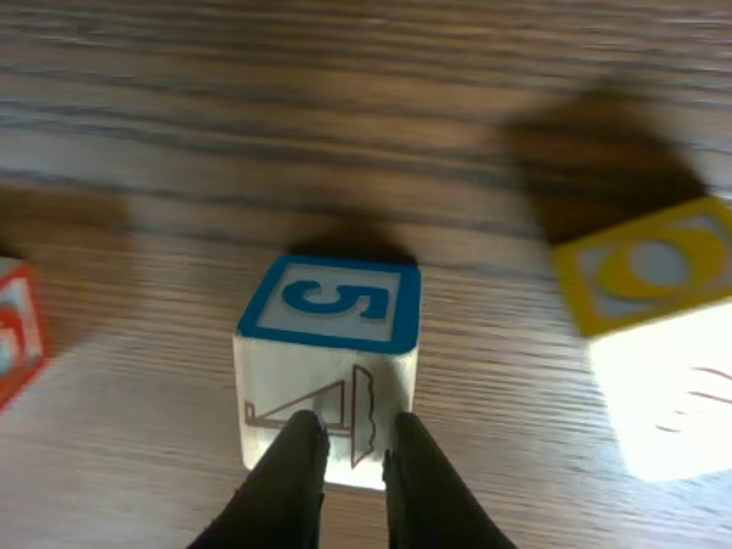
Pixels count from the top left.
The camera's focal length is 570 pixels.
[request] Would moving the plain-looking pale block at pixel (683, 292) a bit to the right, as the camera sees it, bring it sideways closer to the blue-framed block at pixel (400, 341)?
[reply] no
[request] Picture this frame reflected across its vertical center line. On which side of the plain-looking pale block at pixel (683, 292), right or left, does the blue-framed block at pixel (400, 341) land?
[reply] right
